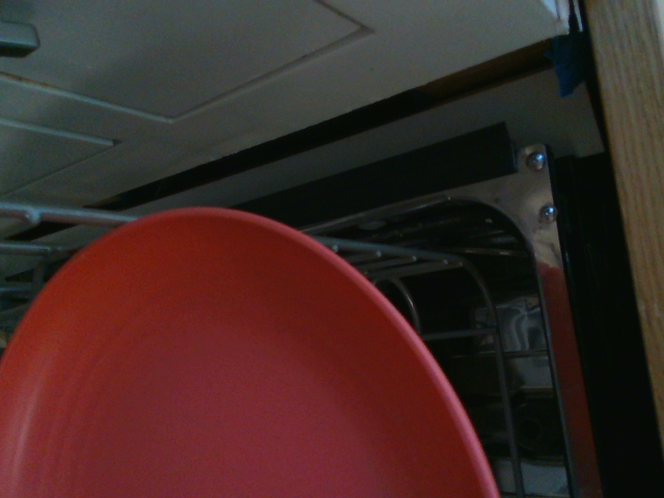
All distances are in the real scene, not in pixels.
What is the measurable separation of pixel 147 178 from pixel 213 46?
19.3 cm

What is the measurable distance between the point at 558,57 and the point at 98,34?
0.193m

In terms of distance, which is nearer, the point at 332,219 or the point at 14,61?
the point at 14,61

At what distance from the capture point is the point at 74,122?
315 millimetres

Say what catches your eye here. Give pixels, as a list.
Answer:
- plate (208, 384)

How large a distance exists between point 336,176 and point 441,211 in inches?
2.63

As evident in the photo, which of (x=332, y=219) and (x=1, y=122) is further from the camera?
(x=332, y=219)

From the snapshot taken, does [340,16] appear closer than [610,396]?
Yes

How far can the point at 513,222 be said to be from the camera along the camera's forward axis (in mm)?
314

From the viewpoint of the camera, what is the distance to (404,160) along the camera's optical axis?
34.3 cm

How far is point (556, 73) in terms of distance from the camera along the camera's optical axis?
0.951 ft

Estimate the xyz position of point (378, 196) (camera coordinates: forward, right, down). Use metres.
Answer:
(0.359, 0.026, -0.027)

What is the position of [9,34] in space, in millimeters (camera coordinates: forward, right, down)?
(192, -98, -63)

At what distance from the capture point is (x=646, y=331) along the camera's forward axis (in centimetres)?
25.3

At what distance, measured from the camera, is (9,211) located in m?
0.154

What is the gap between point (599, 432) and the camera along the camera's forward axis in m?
0.292

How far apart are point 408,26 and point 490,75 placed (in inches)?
2.99

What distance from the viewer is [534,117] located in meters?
0.305
